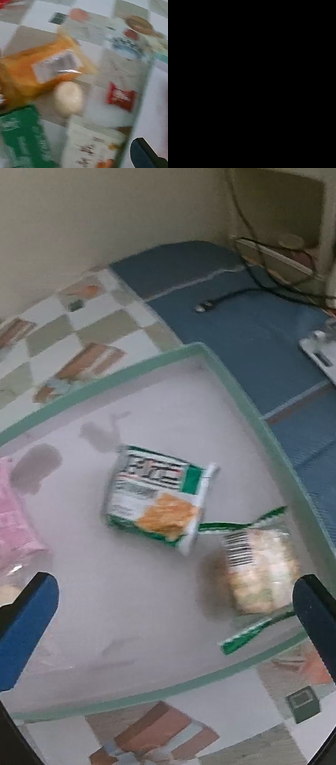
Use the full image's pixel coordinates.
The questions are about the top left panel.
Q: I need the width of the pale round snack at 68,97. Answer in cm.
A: around 3.3cm
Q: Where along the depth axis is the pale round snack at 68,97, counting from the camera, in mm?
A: around 173mm
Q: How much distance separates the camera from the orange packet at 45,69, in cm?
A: around 17.6cm
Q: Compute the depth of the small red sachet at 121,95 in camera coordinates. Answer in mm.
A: around 192mm
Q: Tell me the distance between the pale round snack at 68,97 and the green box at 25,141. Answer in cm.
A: around 6.2cm
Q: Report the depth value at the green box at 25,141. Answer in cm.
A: around 16.6cm
